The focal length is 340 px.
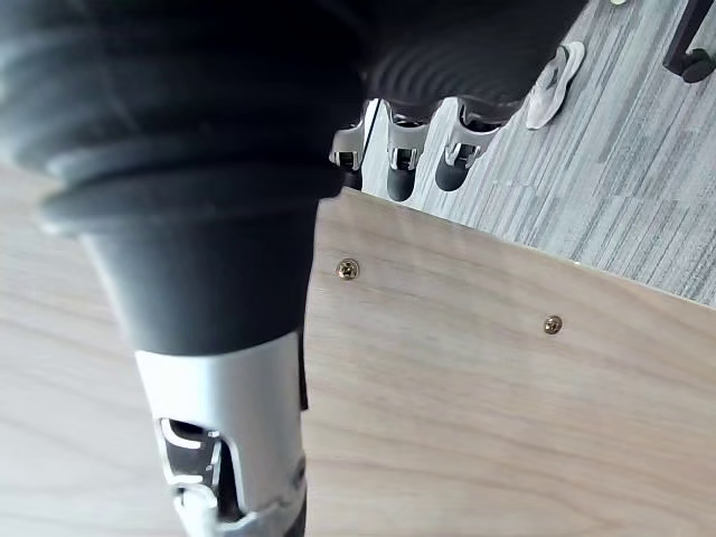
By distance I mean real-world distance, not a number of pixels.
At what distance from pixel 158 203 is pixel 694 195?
0.992 m

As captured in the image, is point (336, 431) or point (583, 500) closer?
point (336, 431)

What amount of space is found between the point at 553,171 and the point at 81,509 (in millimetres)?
1292

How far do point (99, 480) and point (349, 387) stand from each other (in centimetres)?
13.2

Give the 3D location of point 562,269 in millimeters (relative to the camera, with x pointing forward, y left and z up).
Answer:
(181, -115, 6)

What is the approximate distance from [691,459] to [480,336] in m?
0.181

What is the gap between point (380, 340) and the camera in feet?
0.556

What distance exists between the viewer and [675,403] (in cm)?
20.0

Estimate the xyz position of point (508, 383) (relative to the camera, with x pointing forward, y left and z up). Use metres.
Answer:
(0.186, -0.088, -0.057)

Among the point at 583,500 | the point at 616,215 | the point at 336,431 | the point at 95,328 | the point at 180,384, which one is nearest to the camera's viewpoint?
the point at 180,384

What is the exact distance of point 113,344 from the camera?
156mm

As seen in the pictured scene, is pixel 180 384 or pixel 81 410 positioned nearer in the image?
pixel 180 384

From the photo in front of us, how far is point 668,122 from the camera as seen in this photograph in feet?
2.481

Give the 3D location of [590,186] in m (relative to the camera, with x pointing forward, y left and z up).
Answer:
(0.923, -0.665, 0.260)

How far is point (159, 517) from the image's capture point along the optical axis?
0.567 ft

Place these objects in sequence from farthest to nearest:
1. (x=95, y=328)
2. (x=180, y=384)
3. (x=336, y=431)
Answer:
(x=336, y=431) → (x=95, y=328) → (x=180, y=384)

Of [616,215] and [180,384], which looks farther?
[616,215]

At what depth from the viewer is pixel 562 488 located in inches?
7.99

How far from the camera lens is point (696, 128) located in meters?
0.697

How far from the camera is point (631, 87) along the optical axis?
0.860 m

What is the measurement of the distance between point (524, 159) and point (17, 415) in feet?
4.723

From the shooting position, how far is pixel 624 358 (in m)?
0.191

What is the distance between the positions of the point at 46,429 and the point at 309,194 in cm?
19.0
